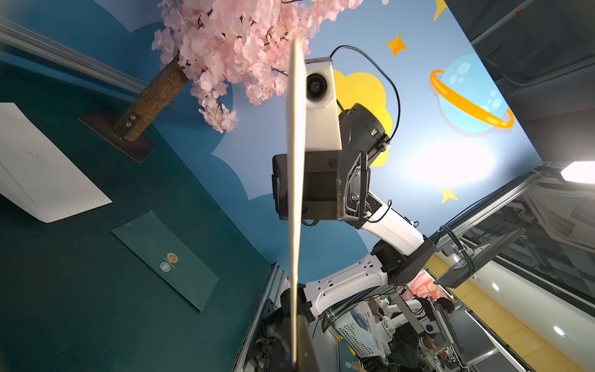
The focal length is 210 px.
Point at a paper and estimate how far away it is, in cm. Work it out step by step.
Position in the image: (147, 236)
Opposite edges: (131, 221), (210, 294)
Size in the image = sqrt((210 - 131)^2 + (294 - 221)^2) = 108 px
True size ≈ 21.4 cm
Distance = focal length * true size / size in the image = 210 * 21.4 / 108 = 41.6 cm
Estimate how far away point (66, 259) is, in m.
0.292
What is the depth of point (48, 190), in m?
0.325
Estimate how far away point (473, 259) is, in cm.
58.6
